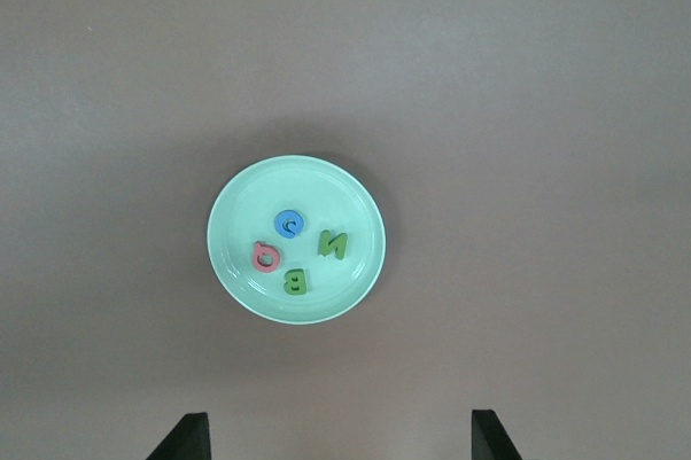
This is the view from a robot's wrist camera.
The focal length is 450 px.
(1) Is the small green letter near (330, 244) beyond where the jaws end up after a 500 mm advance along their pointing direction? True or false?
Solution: False
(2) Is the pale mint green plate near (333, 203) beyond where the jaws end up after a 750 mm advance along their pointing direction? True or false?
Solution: False
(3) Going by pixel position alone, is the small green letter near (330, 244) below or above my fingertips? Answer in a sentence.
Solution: In the image, the small green letter near (330, 244) is above the fingertips.
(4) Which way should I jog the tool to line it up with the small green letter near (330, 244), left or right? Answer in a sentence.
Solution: The side of the gripper that the small green letter near (330, 244) is on is the left.
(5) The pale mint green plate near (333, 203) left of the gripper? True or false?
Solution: True
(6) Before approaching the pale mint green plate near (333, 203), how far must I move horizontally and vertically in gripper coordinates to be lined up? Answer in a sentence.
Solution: In the gripper's frame, pointing the fingers straight at the pale mint green plate near (333, 203) calls for a shift of 27 mm to the left and 81 mm up.
